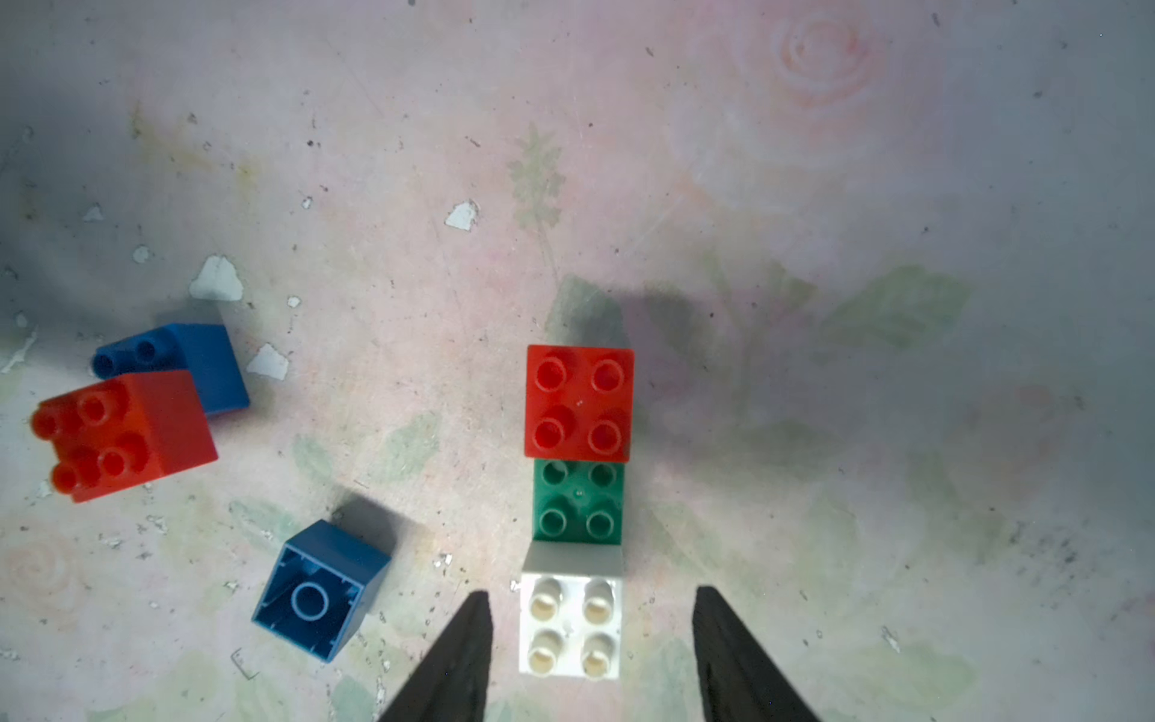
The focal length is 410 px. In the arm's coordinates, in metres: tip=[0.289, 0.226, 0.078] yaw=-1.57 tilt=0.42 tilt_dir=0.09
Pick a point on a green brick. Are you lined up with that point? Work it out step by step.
Green brick: pixel (577, 500)
Where the gripper would land: (587, 527)
Gap right in the picture: about -0.003 m
Gap up in the picture: about 0.007 m
Picture right, in the arm's axes = (cos(yaw), sin(yaw)) = (cos(-1.57), sin(-1.57)) = (0.001, -1.000)
Picture up, in the arm's axes = (-sin(yaw), cos(yaw)) = (1.000, 0.001)
Move = gap right * picture right + gap up * picture up = -0.003 * (0.001, -1.000) + 0.007 * (1.000, 0.001) = (0.007, 0.003) m
Goal = tip + move = (0.289, 0.226) + (0.007, 0.003) = (0.296, 0.229) m
Distance to move = sqrt(0.007^2 + 0.003^2) = 0.008 m
Lined up (within 0.02 m)? 0.008 < 0.02, so yes
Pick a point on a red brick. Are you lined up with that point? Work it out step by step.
Red brick: pixel (579, 404)
Where the gripper would land: (587, 527)
Gap right in the picture: about -0.002 m
Gap up in the picture: about 0.040 m
Picture right, in the arm's axes = (cos(yaw), sin(yaw)) = (cos(-1.57), sin(-1.57)) = (0.001, -1.000)
Picture up, in the arm's axes = (-sin(yaw), cos(yaw)) = (1.000, 0.001)
Move = gap right * picture right + gap up * picture up = -0.002 * (0.001, -1.000) + 0.040 * (1.000, 0.001) = (0.040, 0.002) m
Goal = tip + move = (0.289, 0.226) + (0.040, 0.002) = (0.329, 0.228) m
Distance to move = sqrt(0.040^2 + 0.002^2) = 0.040 m
Lined up (within 0.02 m)? 0.040 >= 0.02, so no
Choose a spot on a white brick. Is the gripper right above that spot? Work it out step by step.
White brick: pixel (572, 626)
Where the gripper would land: (587, 527)
Gap right in the picture: about -0.004 m
Gap up in the picture: about -0.021 m
Picture right, in the arm's axes = (cos(yaw), sin(yaw)) = (cos(-1.57), sin(-1.57)) = (0.001, -1.000)
Picture up, in the arm's axes = (-sin(yaw), cos(yaw)) = (1.000, 0.001)
Move = gap right * picture right + gap up * picture up = -0.004 * (0.001, -1.000) + (-0.021) * (1.000, 0.001) = (-0.021, 0.004) m
Goal = tip + move = (0.289, 0.226) + (-0.021, 0.004) = (0.268, 0.230) m
Distance to move = sqrt((-0.021)^2 + 0.004^2) = 0.021 m
Lined up (within 0.02 m)? 0.021 >= 0.02, so no
